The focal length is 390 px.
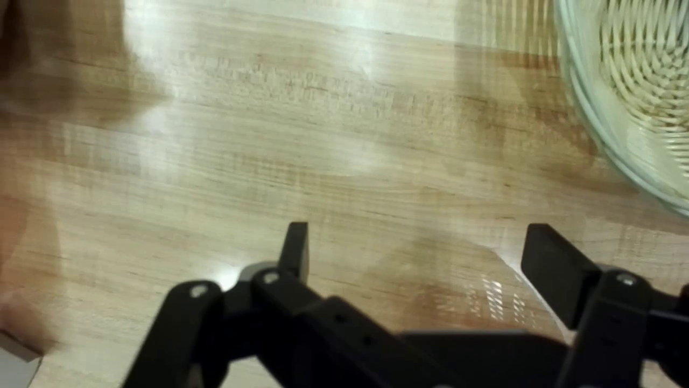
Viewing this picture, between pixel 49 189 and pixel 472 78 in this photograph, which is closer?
pixel 472 78

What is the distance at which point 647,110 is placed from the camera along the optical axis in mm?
199

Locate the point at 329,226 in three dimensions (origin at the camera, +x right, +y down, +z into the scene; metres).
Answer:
(-0.010, 0.019, 0.239)

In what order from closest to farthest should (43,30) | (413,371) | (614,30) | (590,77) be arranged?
(413,371) < (590,77) < (614,30) < (43,30)

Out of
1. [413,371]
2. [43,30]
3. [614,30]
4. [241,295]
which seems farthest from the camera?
[43,30]

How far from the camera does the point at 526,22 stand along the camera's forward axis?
204mm

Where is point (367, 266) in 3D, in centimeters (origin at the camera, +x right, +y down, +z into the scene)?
(1.4, 4.4, 24.0)

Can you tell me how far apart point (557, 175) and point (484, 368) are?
6.47 inches

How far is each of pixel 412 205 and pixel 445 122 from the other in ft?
0.164

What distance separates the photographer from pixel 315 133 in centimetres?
23.0

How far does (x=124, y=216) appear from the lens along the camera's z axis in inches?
10.08

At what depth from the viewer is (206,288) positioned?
0.105 m

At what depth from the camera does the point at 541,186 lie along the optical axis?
217 millimetres

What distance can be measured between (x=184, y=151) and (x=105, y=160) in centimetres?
5.4

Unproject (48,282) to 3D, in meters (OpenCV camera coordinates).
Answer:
(-0.205, 0.061, 0.273)

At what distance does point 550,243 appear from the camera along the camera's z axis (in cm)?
14.0

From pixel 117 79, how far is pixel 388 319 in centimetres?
22.1

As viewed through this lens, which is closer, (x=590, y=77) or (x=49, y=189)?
(x=590, y=77)

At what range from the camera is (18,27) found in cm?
24.2

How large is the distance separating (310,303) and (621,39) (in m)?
0.206

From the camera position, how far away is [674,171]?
0.575 feet

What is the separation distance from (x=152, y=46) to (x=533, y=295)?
0.267m

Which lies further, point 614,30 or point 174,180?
point 174,180
